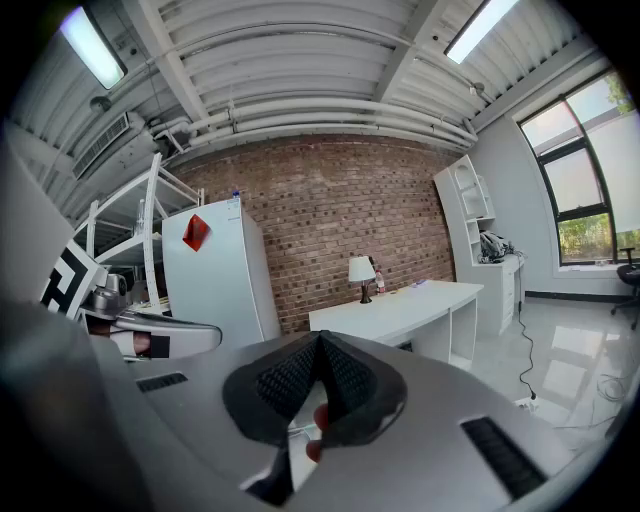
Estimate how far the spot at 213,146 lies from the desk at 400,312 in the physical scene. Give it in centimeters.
219.3
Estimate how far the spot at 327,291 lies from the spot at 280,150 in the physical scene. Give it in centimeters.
147.8
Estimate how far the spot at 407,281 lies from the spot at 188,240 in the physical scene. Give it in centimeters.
177.9
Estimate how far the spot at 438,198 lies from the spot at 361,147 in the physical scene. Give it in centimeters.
114.5
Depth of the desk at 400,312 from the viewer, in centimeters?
79.2
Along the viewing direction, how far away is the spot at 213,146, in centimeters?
116.8
